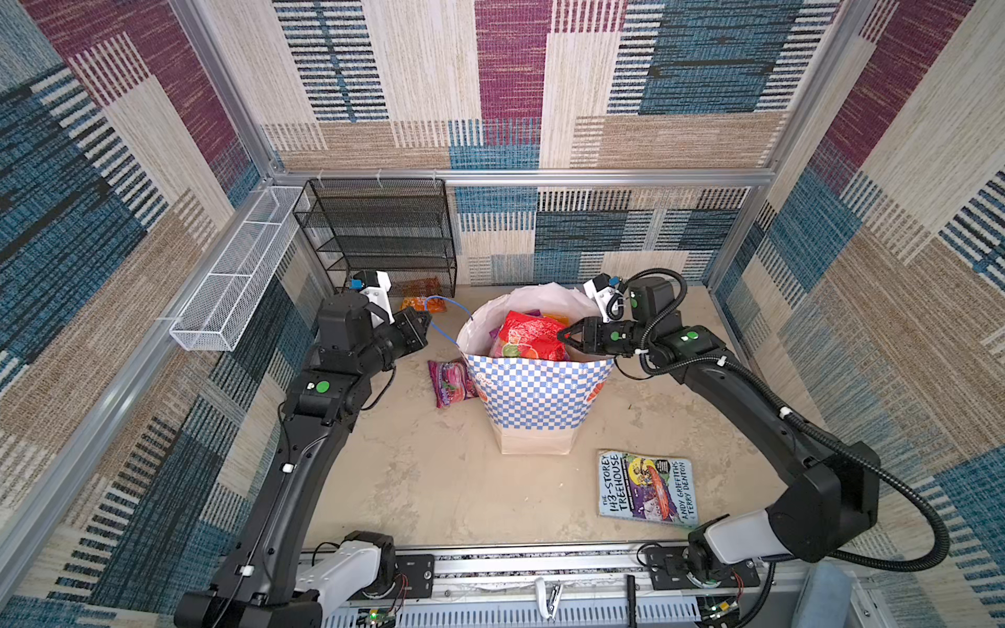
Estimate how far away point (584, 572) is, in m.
0.767
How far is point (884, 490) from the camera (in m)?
0.715
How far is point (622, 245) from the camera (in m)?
1.184
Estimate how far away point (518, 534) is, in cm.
79.5
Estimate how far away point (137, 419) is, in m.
0.606
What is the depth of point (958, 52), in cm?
58.2
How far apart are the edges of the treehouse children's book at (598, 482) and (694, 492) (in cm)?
19.7
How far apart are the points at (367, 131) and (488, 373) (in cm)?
61.3
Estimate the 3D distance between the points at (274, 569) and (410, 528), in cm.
45.7
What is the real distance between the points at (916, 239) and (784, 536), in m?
0.544
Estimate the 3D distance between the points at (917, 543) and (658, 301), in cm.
60.3
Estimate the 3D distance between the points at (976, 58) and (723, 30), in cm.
37.4
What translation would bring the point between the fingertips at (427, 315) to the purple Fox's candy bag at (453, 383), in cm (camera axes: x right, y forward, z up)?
0.9, 27.1, -16.2
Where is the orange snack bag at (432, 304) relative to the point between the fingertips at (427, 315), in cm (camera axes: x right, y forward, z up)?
-7.8, 45.9, 4.3
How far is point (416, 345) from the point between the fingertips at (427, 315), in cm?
11.0
